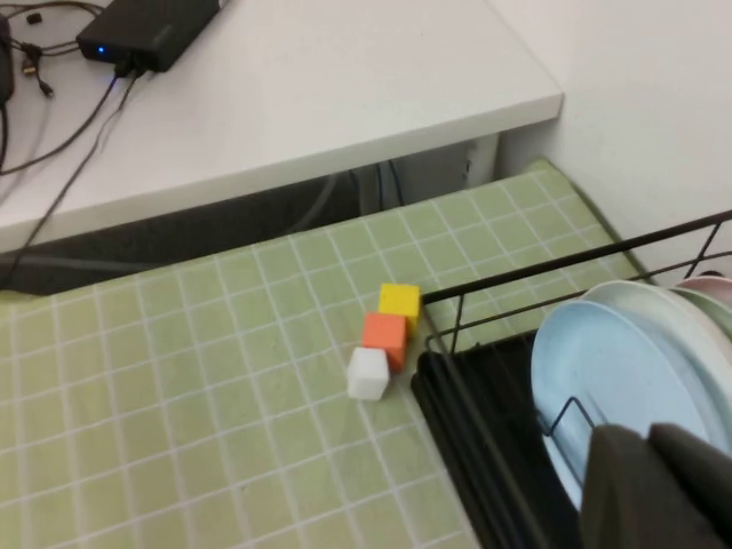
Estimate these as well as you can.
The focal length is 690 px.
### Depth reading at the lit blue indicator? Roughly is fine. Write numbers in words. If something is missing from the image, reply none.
eighty-five centimetres

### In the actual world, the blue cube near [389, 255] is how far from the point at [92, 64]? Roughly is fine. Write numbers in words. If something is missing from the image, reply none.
none

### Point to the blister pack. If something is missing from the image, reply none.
none

